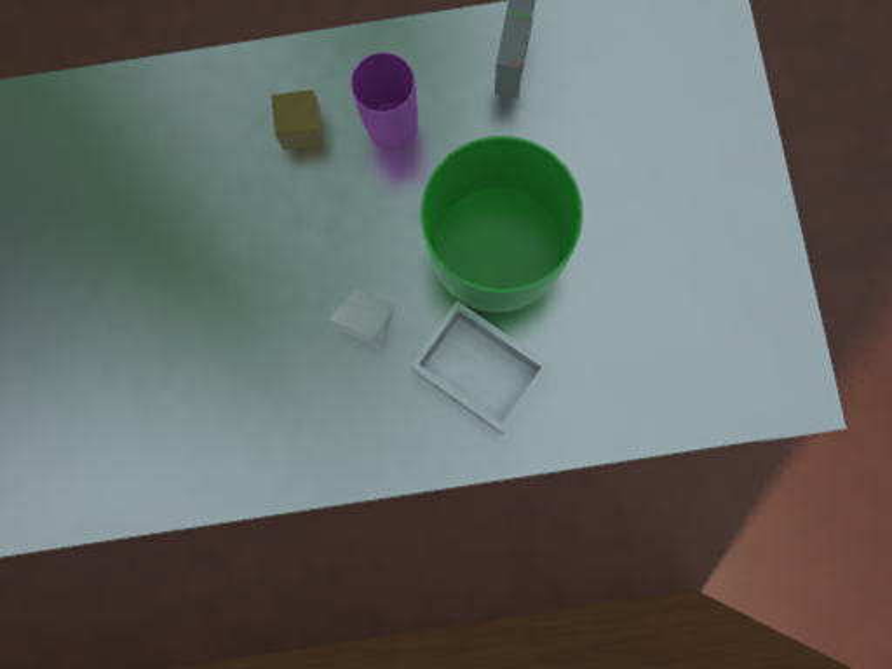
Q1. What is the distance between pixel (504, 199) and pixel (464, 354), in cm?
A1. 17

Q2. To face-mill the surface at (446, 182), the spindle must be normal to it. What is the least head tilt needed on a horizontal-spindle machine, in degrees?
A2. 2

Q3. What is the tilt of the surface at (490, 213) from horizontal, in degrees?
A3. 0

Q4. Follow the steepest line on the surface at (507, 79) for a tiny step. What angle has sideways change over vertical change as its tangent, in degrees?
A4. 0

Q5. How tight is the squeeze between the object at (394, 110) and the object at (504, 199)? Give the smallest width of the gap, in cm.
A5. 7

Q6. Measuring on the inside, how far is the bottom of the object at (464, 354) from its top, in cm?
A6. 5

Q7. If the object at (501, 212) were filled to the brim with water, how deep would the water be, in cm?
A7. 12

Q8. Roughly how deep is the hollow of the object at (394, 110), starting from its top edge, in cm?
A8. 11

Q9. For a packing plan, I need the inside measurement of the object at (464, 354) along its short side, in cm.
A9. 7

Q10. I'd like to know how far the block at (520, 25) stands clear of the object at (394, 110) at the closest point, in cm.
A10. 9

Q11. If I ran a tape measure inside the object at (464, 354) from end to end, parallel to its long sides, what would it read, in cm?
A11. 10

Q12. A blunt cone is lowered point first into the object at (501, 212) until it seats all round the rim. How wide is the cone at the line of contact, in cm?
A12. 14

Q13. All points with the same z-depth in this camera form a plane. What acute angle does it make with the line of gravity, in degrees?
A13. 81

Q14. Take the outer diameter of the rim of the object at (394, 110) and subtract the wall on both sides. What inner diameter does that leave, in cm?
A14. 6

